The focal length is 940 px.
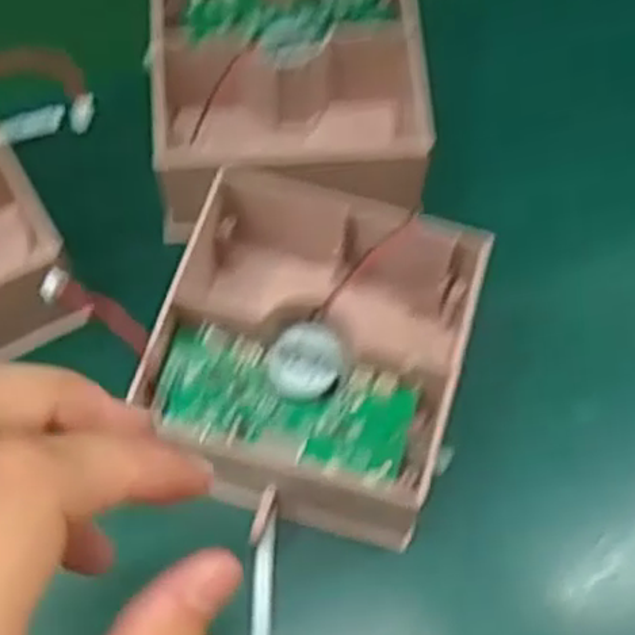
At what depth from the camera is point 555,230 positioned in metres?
0.688

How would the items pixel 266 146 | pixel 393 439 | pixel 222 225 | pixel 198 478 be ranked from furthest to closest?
pixel 266 146, pixel 222 225, pixel 393 439, pixel 198 478

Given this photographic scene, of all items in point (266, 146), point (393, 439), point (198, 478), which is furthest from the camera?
point (266, 146)

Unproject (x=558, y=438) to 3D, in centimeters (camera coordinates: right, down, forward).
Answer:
(17.7, 8.9, 68.4)

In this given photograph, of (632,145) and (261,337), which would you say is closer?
(261,337)

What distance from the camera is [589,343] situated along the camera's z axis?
0.680 meters

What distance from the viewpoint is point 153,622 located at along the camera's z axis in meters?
0.170

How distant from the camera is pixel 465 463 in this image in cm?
69.1

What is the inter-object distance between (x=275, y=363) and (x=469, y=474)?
408 millimetres

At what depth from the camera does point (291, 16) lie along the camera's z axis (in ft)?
1.270

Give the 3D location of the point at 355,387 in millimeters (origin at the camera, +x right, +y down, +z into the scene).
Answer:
(13, 24, 317)

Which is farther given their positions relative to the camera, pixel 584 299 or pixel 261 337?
pixel 584 299

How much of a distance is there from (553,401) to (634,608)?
0.157 metres

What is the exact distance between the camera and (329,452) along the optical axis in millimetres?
303

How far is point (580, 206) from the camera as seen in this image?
2.224 ft

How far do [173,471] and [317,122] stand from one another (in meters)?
0.249

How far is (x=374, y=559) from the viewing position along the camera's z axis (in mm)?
673

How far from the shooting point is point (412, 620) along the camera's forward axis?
667 mm

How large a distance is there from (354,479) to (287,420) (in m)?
0.031

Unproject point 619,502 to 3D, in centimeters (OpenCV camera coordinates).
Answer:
(21.2, 13.0, 64.8)

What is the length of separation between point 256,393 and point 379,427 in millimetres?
43

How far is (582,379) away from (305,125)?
1.227 ft
